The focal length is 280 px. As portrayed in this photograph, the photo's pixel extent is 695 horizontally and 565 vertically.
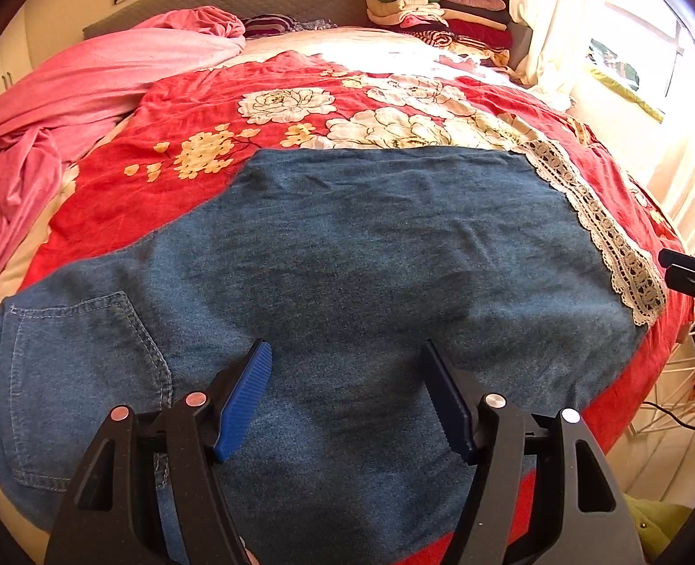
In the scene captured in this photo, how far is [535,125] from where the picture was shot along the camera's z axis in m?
0.284

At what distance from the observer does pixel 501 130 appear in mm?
273

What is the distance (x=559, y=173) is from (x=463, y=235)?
6.21 inches

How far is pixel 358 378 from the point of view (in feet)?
0.353

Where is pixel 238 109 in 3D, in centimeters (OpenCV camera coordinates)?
(-12.4, -19.6, 25.6)

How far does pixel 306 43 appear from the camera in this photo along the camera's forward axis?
731 mm

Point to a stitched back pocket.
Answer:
(81,386)

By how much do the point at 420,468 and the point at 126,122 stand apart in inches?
26.91

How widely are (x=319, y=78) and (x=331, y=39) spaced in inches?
30.33

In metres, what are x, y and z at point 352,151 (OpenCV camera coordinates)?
(0.004, -0.093, 0.184)

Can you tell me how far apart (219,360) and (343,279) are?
0.214ft

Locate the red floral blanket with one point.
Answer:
(199, 105)

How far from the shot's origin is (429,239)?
0.138 m

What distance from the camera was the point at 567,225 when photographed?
0.529 feet

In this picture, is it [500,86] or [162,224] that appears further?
[500,86]

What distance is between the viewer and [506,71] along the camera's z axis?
113.9cm

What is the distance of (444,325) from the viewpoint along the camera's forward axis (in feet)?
0.384

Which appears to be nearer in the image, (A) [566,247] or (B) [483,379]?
(B) [483,379]

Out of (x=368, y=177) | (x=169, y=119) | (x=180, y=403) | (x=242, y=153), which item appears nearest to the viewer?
(x=180, y=403)
